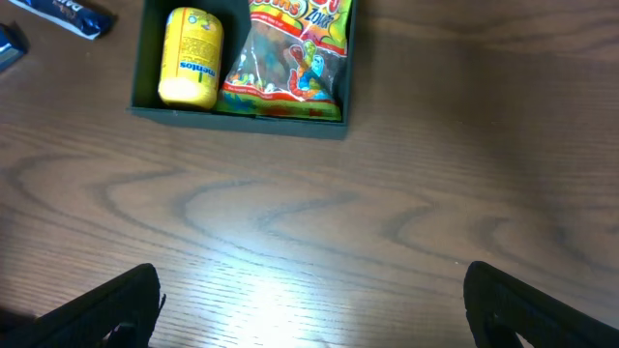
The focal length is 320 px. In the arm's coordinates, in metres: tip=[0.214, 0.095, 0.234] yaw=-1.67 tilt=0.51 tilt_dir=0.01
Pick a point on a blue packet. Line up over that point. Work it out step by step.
Blue packet: pixel (78, 18)
Spot straight below the gripper: (322, 223)
Offset right in the picture ≈ -0.270 m
Offset up in the picture ≈ 0.225 m
Picture right, in the arm's axes = (cos(yaw), sin(yaw)) = (cos(-1.67), sin(-1.67)) = (-0.099, -0.995)
Picture up, in the arm's axes = (-sin(yaw), cos(yaw)) = (0.995, -0.099)
Move = offset right · picture right + offset up · picture up = -0.270 · (-0.099, -0.995) + 0.225 · (0.995, -0.099) = (0.251, 0.246) m
Target = tip + move = (0.214, 0.095) + (0.251, 0.246) = (0.465, 0.341) m
Distance to move = √(0.251² + 0.246²) = 0.351 m
Lined up to begin with (within 0.02 m)? 0.351 ≥ 0.02, so no
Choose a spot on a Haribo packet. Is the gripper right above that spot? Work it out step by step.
Haribo packet: pixel (288, 64)
Spot straight below the gripper: (322, 223)
Offset right in the picture ≈ -0.033 m
Offset up in the picture ≈ 0.162 m
Picture right, in the arm's axes = (cos(yaw), sin(yaw)) = (cos(-1.67), sin(-1.67)) = (-0.099, -0.995)
Picture up, in the arm's axes = (-sin(yaw), cos(yaw)) = (0.995, -0.099)
Move = offset right · picture right + offset up · picture up = -0.033 · (-0.099, -0.995) + 0.162 · (0.995, -0.099) = (0.164, 0.017) m
Target = tip + move = (0.214, 0.095) + (0.164, 0.017) = (0.378, 0.112) m
Distance to move = √(0.164² + 0.017²) = 0.165 m
Lined up (within 0.02 m)? 0.165 ≥ 0.02, so no
